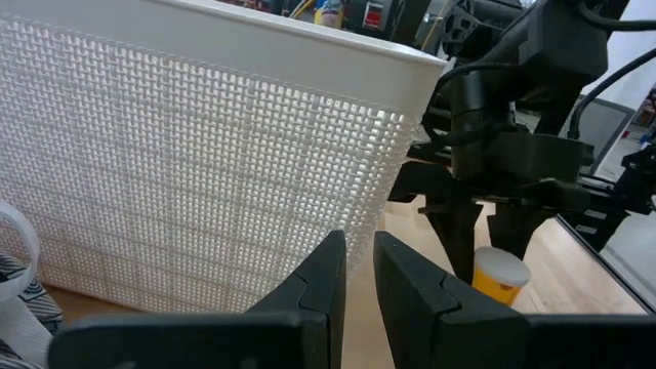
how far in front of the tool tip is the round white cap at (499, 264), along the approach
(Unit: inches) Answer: 5.6
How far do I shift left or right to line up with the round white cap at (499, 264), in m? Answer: 0.131 to the right
